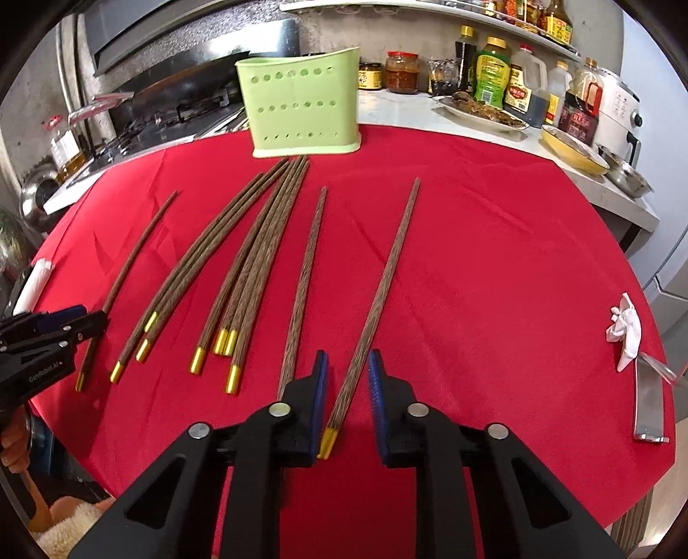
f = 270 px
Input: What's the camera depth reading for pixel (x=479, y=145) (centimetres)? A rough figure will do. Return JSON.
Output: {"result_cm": 32}
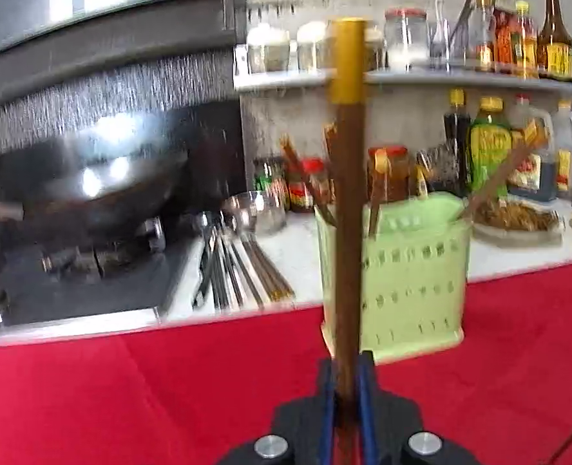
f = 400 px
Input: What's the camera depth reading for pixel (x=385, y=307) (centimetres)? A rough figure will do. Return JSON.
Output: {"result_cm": 34}
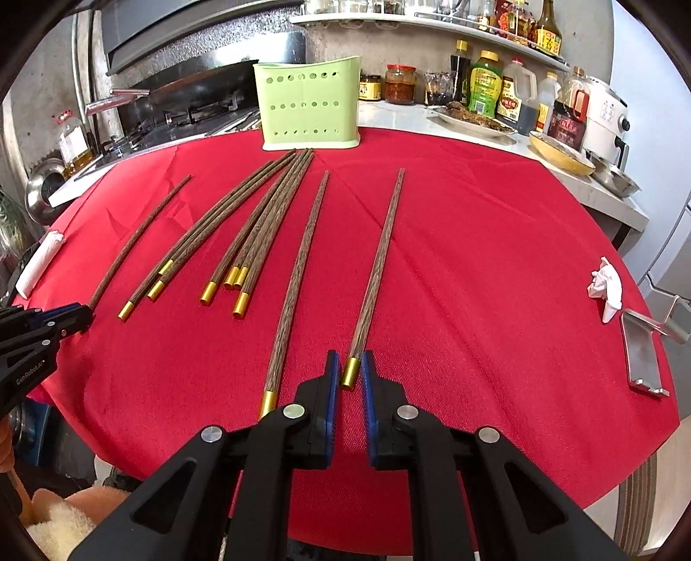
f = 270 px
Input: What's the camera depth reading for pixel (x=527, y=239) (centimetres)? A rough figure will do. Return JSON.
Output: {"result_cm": 21}
